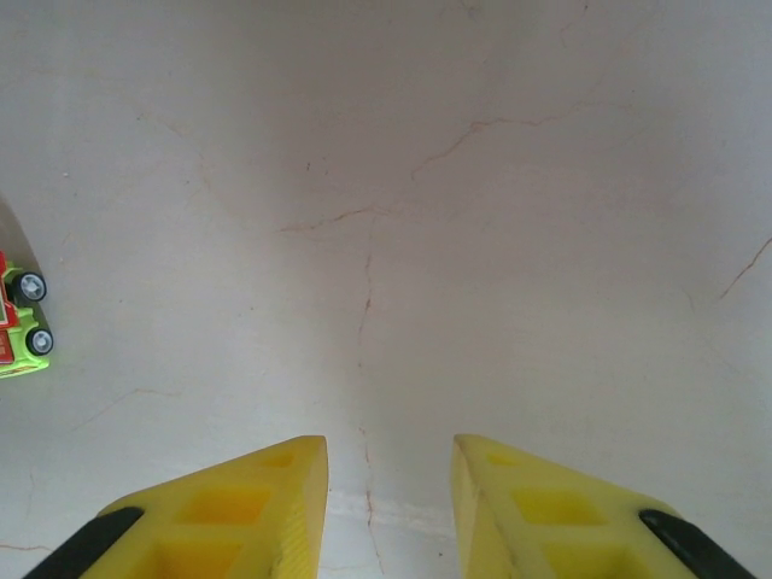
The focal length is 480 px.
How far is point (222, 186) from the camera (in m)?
0.188
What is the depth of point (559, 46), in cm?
16.8
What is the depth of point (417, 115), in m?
0.176
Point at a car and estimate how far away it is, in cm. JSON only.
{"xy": [25, 338], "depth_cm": 18.7}
